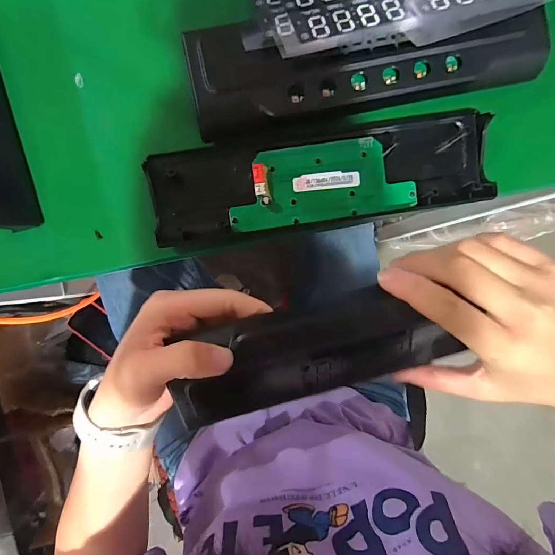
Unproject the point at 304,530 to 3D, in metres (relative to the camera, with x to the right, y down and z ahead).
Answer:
(0.018, 0.173, 0.227)

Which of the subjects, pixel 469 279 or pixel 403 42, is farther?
pixel 403 42

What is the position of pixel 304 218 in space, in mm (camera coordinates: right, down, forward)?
(19, -42, 276)

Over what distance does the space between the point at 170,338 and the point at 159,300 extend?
2.4cm

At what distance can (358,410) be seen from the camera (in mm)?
415

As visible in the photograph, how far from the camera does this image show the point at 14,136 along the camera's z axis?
262mm

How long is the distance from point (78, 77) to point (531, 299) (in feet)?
1.079

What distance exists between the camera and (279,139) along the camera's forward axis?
27.3 cm

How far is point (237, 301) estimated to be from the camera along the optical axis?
0.223 m

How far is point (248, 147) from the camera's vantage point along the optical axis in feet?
0.893

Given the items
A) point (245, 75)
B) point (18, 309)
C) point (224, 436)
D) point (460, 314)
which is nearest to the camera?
point (460, 314)

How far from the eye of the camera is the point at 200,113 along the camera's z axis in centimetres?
25.7

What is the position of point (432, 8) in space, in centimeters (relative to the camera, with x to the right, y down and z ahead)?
(9.9, -17.1, 26.0)

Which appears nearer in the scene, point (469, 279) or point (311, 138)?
point (469, 279)

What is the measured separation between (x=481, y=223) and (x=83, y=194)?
0.672m

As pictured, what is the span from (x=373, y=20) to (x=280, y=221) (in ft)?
0.451

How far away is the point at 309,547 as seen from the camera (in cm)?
21.3

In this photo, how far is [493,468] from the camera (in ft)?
3.267

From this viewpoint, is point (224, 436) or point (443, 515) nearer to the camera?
point (443, 515)

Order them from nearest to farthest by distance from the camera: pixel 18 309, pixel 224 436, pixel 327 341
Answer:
pixel 327 341 < pixel 224 436 < pixel 18 309

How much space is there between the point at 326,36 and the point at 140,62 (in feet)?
0.430

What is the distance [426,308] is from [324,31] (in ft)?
0.617

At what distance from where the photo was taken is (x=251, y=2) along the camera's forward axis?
27.1cm
